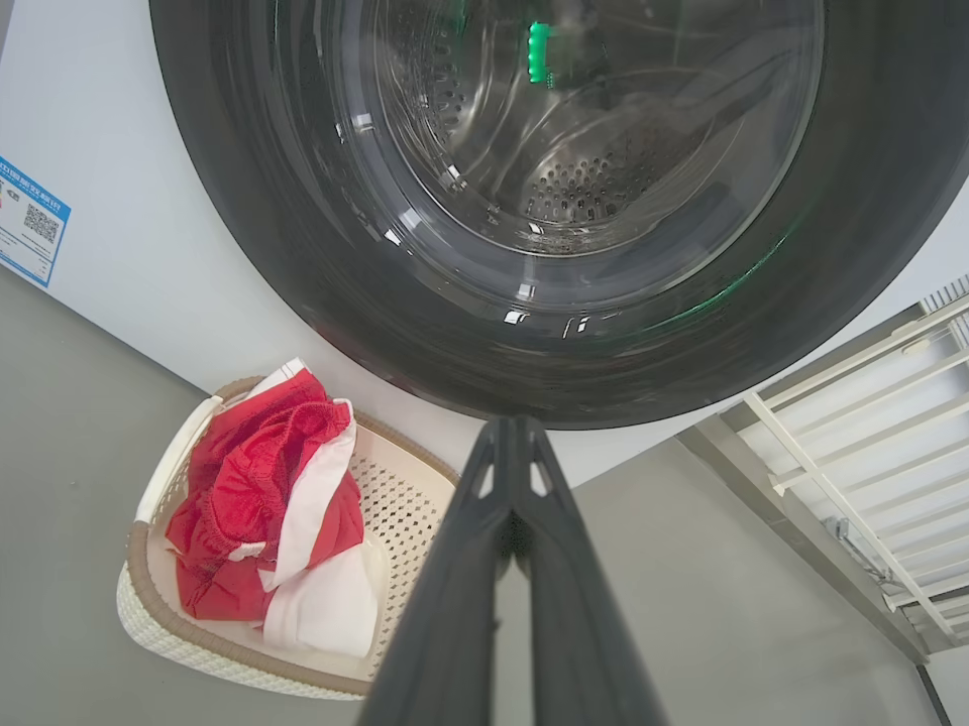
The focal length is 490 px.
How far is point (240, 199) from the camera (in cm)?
32.6
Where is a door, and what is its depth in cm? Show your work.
Position in the image: (873, 253)
Edge pixels: (220, 215), (943, 215)
Size in pixels = 943 - 220 = 723 px
True size: about 45.7 cm
Distance from the camera = focal length * true size / size in pixels = 490 * 45.7 / 723 = 31.0 cm
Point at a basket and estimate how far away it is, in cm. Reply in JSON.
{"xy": [411, 483], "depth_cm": 52.1}
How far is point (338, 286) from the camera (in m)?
0.360
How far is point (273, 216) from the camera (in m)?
0.333
